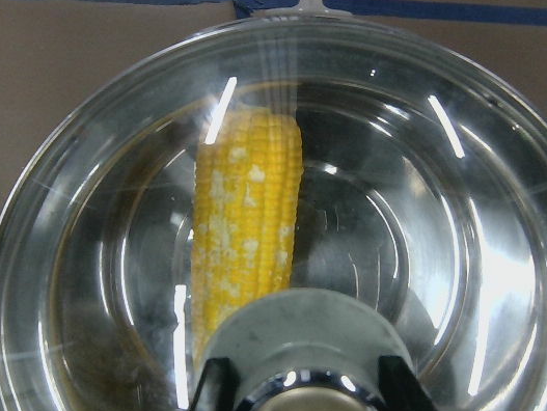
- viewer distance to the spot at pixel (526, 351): 8.5 inches.
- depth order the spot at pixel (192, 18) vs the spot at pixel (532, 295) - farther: The spot at pixel (192, 18).
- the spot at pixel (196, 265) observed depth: 9.1 inches.
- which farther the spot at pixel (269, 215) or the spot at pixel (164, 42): The spot at pixel (164, 42).
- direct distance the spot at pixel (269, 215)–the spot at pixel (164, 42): 5.6 inches.
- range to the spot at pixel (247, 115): 8.2 inches.
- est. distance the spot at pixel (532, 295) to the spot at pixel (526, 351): 1.0 inches.
